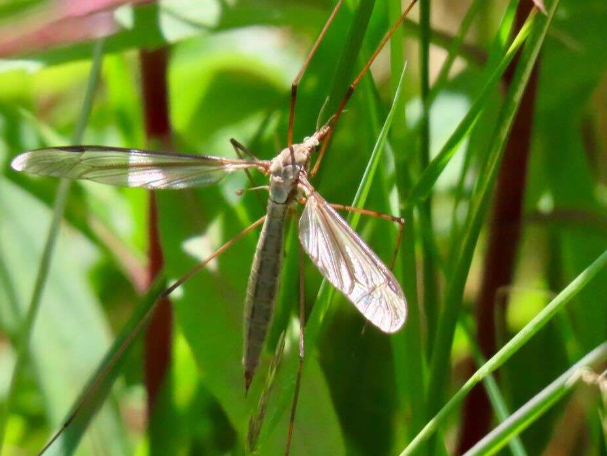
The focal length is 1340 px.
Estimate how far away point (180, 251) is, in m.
0.122
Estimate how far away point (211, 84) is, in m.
0.159
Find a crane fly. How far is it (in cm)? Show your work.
Position in the image: (266, 260)
Edges: (22, 153), (403, 297)
Span in the image = sqrt((403 - 22)**2 + (297 - 153)**2) = 407 px
Real span ~ 3.6 cm
Depth = focal length * real span / span in the image = 1340 * 3.6 / 407 = 11.9 cm
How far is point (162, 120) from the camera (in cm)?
13.2
